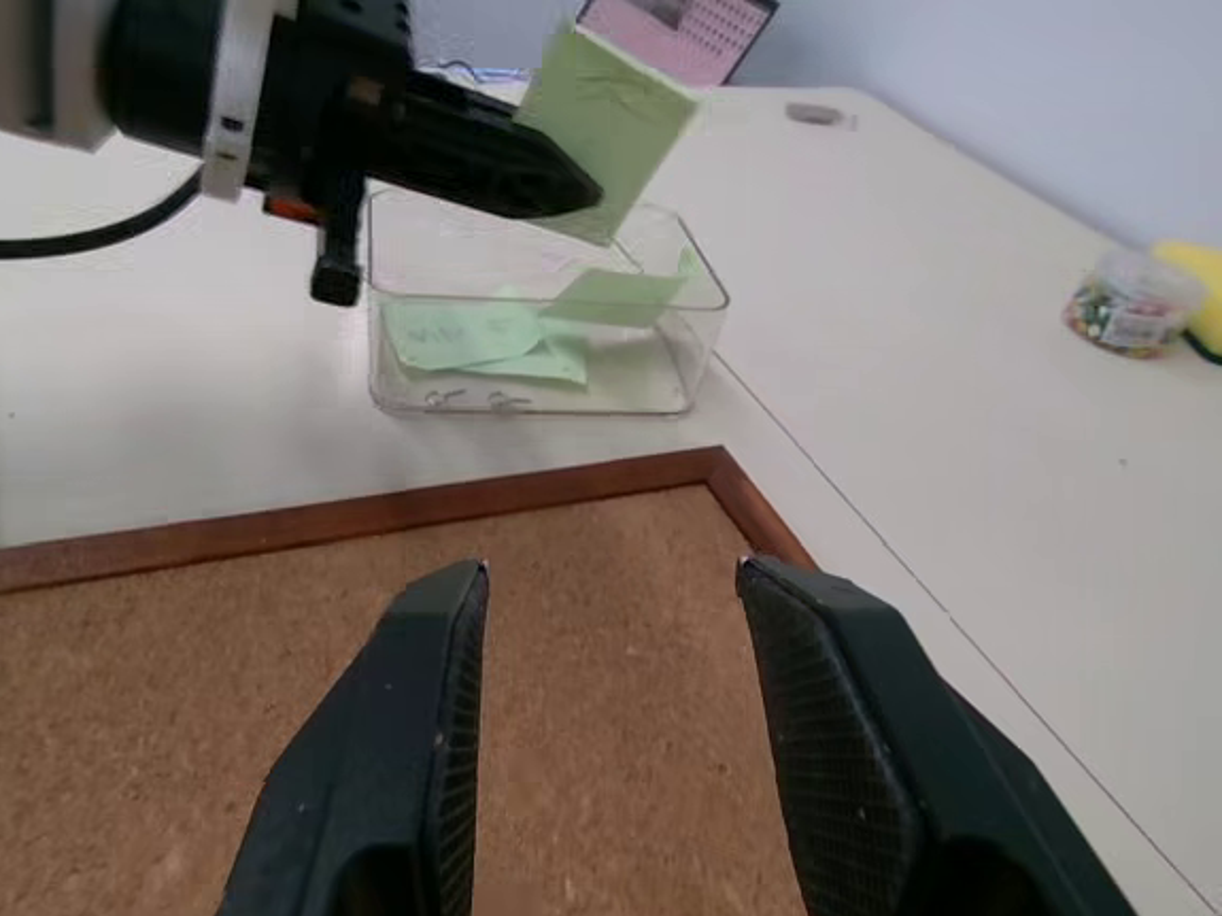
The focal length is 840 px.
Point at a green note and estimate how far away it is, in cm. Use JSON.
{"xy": [606, 107], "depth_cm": 24.0}
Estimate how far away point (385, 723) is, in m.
0.066
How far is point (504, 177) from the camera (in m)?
0.240
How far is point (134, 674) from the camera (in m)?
0.233
